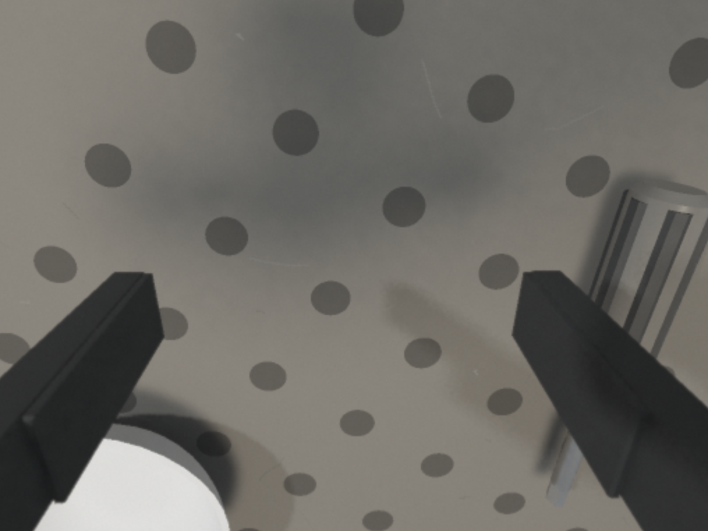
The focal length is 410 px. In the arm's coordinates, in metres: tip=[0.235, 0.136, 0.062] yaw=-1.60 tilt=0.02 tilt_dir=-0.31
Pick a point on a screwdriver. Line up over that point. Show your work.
Screwdriver: pixel (644, 278)
Spot straight below the gripper: (337, 195)
Gap right in the image ≈ 0.097 m
Gap up in the image ≈ -0.020 m
Image right, in the arm's axes = (cos(yaw), sin(yaw)) = (cos(-1.60), sin(-1.60)) = (-0.029, -1.000)
Image up, in the arm's axes = (-sin(yaw), cos(yaw)) = (1.000, -0.029)
Move = gap right * image right + gap up * image up = 0.097 * (-0.029, -1.000) + (-0.020) * (1.000, -0.029) = (-0.023, -0.096) m
Goal = tip + move = (0.235, 0.136) + (-0.023, -0.096) = (0.212, 0.040) m
Length of the move = sqrt((-0.023)^2 + (-0.096)^2) = 0.099 m
Lined up to begin with (within 0.02 m)? 0.099 >= 0.02, so no
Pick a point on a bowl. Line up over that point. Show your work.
Bowl: pixel (138, 495)
Spot straight below the gripper: (337, 195)
Gap right in the image ≈ -0.089 m
Gap up in the image ≈ -0.141 m
Image right, in the arm's axes = (cos(yaw), sin(yaw)) = (cos(-1.60), sin(-1.60)) = (-0.029, -1.000)
Image up, in the arm's axes = (-sin(yaw), cos(yaw)) = (1.000, -0.029)
Move = gap right * image right + gap up * image up = -0.089 * (-0.029, -1.000) + (-0.141) * (1.000, -0.029) = (-0.138, 0.093) m
Goal = tip + move = (0.235, 0.136) + (-0.138, 0.093) = (0.097, 0.229) m
Length of the move = sqrt((-0.138)^2 + 0.093^2) = 0.166 m
Lined up to begin with (within 0.02 m)? 0.166 >= 0.02, so no
